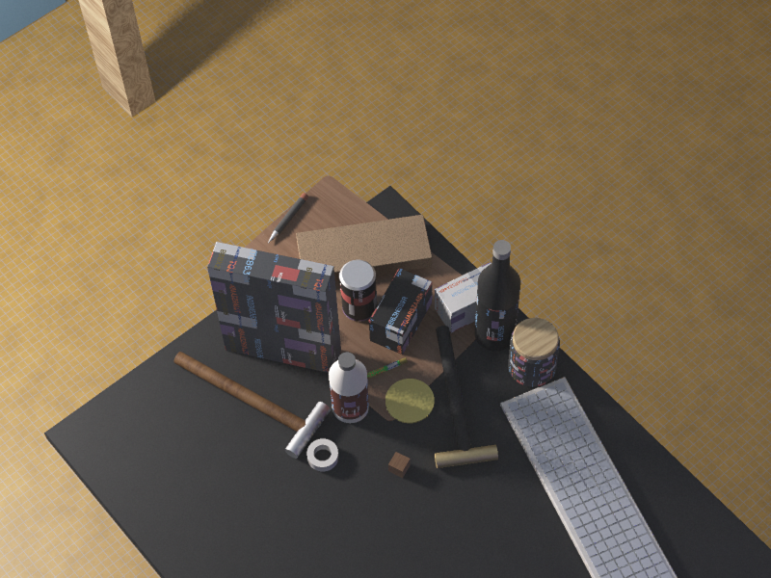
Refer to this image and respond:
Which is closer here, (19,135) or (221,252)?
(221,252)

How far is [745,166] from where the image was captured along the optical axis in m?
4.184

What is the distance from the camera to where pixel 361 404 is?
9.293 feet

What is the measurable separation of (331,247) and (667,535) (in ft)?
2.711

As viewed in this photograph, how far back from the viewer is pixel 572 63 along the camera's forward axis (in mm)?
4370

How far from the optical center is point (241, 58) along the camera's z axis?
14.438 ft

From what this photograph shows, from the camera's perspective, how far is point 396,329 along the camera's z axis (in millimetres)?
2886

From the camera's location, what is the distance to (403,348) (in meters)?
2.931

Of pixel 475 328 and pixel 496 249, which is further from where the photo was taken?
pixel 475 328

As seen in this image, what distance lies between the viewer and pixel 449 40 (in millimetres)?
4418

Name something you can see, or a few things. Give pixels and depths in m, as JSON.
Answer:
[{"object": "keyboard", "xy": [584, 485], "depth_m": 2.791}, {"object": "cube", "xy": [399, 464], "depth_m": 2.805}]

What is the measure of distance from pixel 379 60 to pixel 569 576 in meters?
2.036

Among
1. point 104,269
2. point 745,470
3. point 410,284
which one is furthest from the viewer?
point 104,269

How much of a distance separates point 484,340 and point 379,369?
201mm

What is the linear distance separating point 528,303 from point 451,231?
0.288m

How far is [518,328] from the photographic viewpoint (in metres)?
2.843

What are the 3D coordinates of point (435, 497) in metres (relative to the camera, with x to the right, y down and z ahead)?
(0.087, 0.368, 2.803)

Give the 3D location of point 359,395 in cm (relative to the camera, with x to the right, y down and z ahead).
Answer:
(-4.5, 18.7, 279.9)
